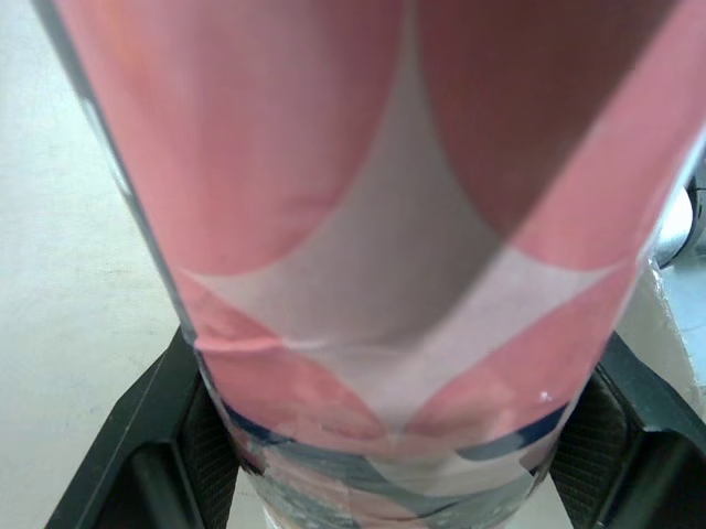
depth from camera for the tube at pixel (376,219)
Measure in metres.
0.047 m
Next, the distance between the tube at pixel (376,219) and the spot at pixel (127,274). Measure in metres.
0.090 m
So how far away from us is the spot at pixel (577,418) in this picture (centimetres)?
6.8 cm
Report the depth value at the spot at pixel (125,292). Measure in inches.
4.4 in
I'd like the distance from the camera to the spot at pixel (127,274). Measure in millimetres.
112 mm
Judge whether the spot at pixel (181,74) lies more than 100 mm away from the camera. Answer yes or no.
no
